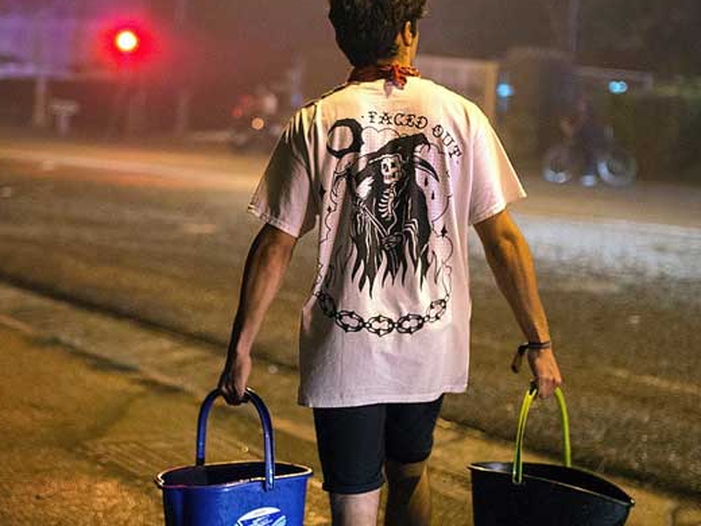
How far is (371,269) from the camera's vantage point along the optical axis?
3396 millimetres

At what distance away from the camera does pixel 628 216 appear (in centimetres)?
1870

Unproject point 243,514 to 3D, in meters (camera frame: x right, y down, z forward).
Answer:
(-0.25, 0.59, 3.31)

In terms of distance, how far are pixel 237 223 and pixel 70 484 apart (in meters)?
10.5

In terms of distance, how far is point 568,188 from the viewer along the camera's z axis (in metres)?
24.4

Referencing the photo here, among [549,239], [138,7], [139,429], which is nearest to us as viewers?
[139,429]

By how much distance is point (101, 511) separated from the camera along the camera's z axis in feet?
17.2

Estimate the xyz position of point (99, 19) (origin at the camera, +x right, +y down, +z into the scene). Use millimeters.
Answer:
(-8246, -7974, 46306)

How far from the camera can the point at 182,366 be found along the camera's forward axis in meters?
8.17

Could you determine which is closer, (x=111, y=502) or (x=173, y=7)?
(x=111, y=502)

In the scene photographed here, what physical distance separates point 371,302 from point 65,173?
68.7 ft

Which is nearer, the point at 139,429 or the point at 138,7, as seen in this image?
the point at 139,429

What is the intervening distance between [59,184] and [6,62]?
27.7 metres

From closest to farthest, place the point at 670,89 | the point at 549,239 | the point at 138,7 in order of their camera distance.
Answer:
1. the point at 549,239
2. the point at 670,89
3. the point at 138,7

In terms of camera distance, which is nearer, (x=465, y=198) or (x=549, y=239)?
(x=465, y=198)

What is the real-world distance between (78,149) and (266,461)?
1169 inches

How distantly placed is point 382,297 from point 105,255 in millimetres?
9691

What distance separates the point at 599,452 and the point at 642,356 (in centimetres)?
244

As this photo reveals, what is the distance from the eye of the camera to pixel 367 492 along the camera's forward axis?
11.5 ft

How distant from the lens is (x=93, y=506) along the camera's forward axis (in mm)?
5301

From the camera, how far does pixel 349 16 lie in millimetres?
3388

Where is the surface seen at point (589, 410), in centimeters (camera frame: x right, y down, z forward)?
(118, 73, 702)

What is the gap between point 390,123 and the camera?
3391mm
